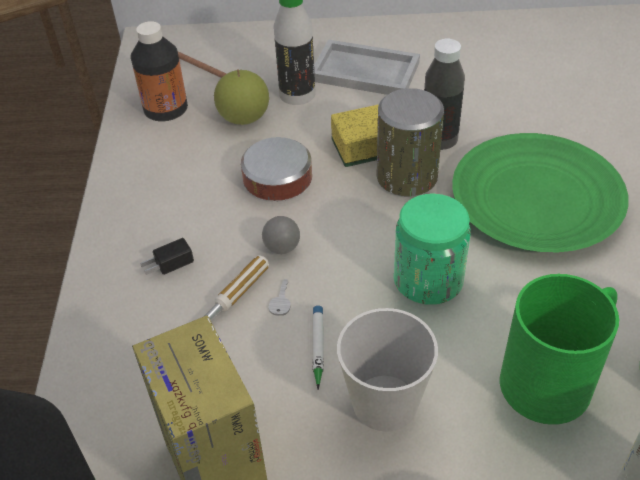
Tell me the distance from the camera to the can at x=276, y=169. 975 millimeters
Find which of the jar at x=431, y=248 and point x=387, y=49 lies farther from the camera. point x=387, y=49
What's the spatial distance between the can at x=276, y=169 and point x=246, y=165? 37 millimeters
